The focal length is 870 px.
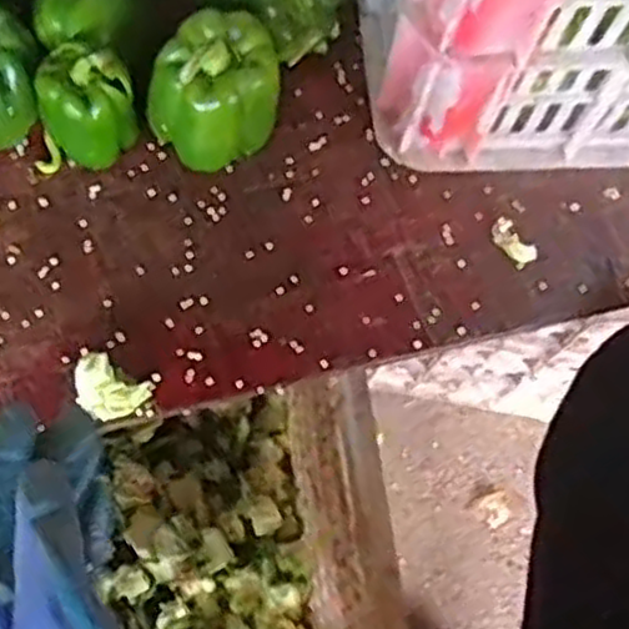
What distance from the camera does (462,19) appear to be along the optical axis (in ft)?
1.664

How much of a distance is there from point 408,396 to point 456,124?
38.8 cm

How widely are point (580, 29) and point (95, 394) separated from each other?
338mm

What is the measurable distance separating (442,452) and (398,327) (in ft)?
1.253

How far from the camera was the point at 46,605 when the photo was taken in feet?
1.013

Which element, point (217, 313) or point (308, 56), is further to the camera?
point (308, 56)

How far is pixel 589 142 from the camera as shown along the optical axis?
0.620m

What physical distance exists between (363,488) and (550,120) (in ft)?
0.868

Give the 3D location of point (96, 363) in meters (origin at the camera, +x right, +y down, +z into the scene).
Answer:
(-0.130, 0.029, 0.509)

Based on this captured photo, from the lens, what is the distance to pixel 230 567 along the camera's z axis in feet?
2.485

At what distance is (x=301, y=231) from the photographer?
581mm

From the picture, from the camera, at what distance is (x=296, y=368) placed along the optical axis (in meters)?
0.545

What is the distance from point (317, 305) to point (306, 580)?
309 mm

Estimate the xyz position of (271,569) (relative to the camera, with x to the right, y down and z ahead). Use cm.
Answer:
(-3.8, 22.8, 76.0)

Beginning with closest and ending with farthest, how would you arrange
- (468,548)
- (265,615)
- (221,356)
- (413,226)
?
1. (221,356)
2. (413,226)
3. (265,615)
4. (468,548)

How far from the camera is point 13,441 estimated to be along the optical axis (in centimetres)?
37.0

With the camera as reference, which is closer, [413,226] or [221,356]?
[221,356]

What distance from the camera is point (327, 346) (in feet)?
1.808

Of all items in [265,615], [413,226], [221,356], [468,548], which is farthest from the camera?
[468,548]

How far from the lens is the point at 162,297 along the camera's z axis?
1.806 ft

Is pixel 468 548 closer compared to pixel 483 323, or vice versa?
pixel 483 323

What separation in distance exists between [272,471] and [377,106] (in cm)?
36.9

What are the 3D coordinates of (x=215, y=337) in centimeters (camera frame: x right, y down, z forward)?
(-6.2, 1.5, 54.4)
